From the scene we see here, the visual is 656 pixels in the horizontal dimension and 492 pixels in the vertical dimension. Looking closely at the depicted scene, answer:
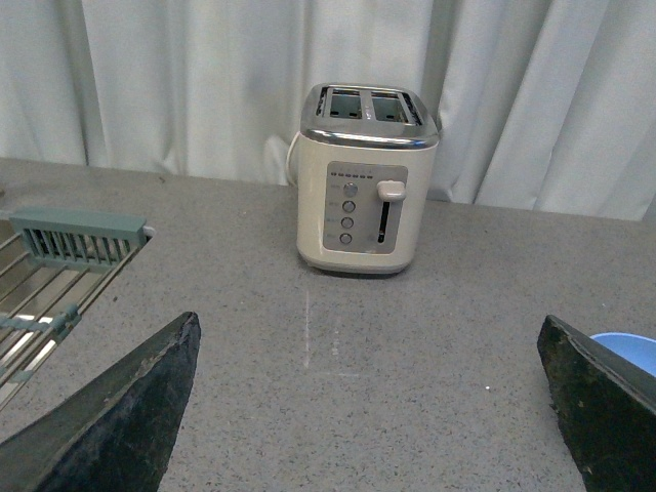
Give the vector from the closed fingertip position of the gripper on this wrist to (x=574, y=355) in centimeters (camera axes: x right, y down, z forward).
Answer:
(4.1, 0.3, -1.8)

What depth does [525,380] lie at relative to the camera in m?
0.388

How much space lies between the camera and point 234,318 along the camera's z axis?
1.437 feet

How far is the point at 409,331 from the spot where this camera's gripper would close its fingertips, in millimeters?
349

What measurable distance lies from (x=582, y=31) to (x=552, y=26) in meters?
0.043

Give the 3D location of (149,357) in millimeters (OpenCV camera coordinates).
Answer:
(-35, 20, 79)

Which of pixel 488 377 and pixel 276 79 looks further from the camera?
pixel 276 79

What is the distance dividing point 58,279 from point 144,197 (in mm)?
177

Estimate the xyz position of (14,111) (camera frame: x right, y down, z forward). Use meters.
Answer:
(-0.543, -0.245, 0.703)

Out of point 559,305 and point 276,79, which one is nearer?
point 559,305

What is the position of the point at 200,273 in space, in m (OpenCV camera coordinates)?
(-0.156, 0.026, 0.503)

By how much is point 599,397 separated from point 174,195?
688mm

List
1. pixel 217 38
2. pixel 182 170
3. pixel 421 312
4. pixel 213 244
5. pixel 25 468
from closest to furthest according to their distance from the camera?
1. pixel 25 468
2. pixel 421 312
3. pixel 213 244
4. pixel 217 38
5. pixel 182 170

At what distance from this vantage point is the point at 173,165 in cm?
74.2

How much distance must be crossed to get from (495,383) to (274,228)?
360 mm

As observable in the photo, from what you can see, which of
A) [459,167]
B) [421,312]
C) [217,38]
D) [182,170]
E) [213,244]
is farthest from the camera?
[182,170]

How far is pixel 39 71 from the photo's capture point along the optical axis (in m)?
0.654

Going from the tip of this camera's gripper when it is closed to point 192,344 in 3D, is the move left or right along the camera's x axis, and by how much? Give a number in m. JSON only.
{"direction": "left", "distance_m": 0.041}

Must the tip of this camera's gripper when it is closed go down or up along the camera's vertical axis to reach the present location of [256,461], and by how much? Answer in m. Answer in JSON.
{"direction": "down", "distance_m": 0.139}

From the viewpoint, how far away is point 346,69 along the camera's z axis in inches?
23.62

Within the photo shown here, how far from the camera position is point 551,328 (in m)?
0.093

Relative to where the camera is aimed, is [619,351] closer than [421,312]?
Yes

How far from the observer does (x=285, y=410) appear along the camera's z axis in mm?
345

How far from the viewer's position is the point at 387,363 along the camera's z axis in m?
0.396

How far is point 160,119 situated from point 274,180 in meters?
0.216

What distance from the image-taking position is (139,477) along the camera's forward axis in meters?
0.075

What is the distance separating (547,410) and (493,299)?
0.507 ft
